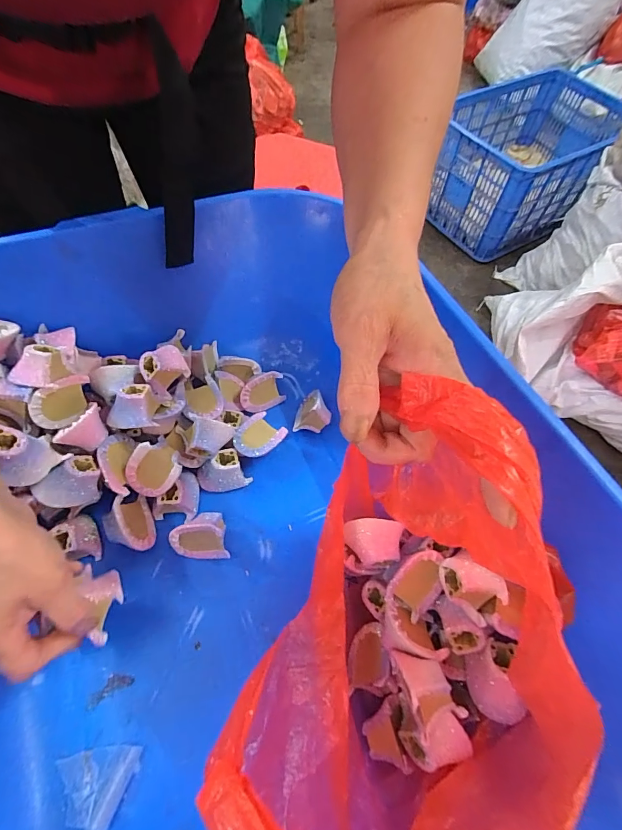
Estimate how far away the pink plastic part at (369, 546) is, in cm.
31.8
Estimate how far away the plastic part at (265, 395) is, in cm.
46.2
